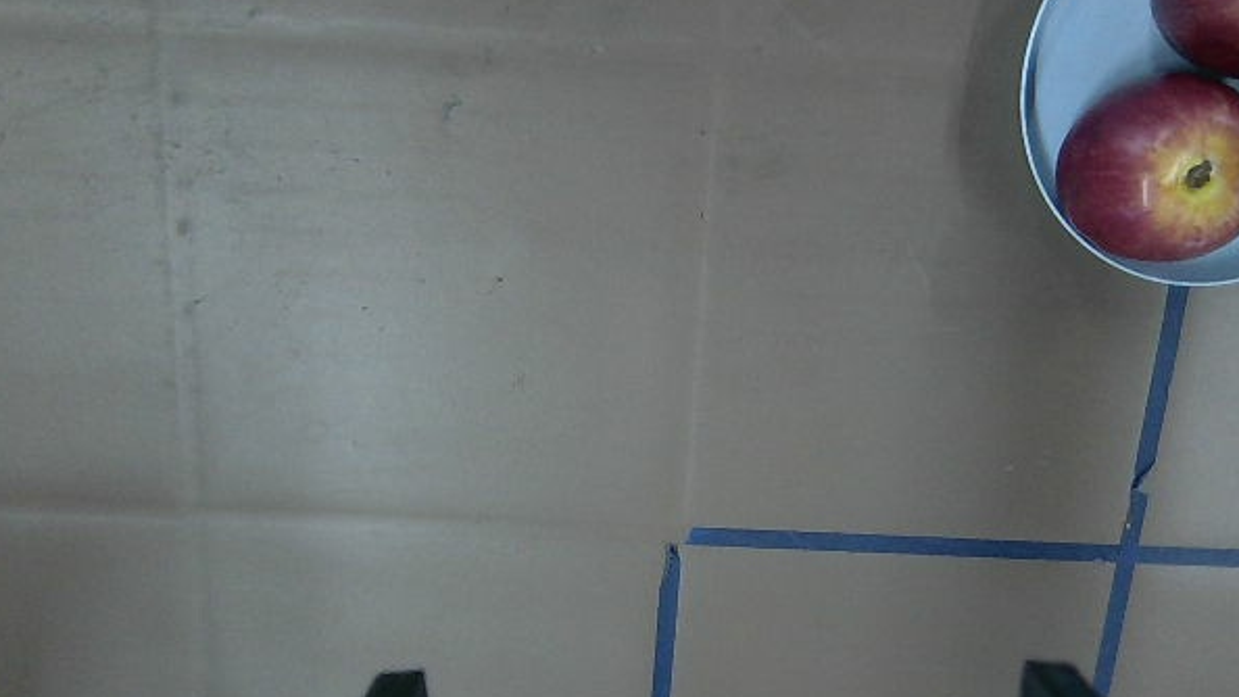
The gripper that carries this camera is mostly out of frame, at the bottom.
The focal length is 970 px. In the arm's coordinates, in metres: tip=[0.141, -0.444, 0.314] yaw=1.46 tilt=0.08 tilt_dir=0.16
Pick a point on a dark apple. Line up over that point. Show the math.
Dark apple: at (1164, 167)
Going straight down, the gripper lands at: (662, 347)
Gap right in the picture ≈ 0.200 m
Gap up in the picture ≈ 0.081 m
Picture right, in the arm's axes = (cos(yaw), sin(yaw)) = (cos(1.46), sin(1.46)) = (0.111, 0.994)
Picture up, in the arm's axes = (-sin(yaw), cos(yaw)) = (-0.994, 0.111)
Move = gap right · picture right + gap up · picture up = 0.200 · (0.111, 0.994) + 0.081 · (-0.994, 0.111) = (-0.058, 0.208) m
Target = tip + move = (0.141, -0.444) + (-0.058, 0.208) = (0.083, -0.236) m
Length of the move = √((-0.058)² + 0.208²) = 0.216 m
Lined up before the move (within 0.02 m)? 0.216 ≥ 0.02, so no
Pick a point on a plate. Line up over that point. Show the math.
Plate: at (1094, 42)
Going straight down, the gripper lands at: (662, 347)
Gap right in the picture ≈ 0.196 m
Gap up in the picture ≈ 0.137 m
Picture right, in the arm's axes = (cos(yaw), sin(yaw)) = (cos(1.46), sin(1.46)) = (0.111, 0.994)
Picture up, in the arm's axes = (-sin(yaw), cos(yaw)) = (-0.994, 0.111)
Move = gap right · picture right + gap up · picture up = 0.196 · (0.111, 0.994) + 0.137 · (-0.994, 0.111) = (-0.114, 0.210) m
Target = tip + move = (0.141, -0.444) + (-0.114, 0.210) = (0.027, -0.234) m
Length of the move = √((-0.114)² + 0.210²) = 0.239 m
Lined up before the move (within 0.02 m)? 0.239 ≥ 0.02, so no
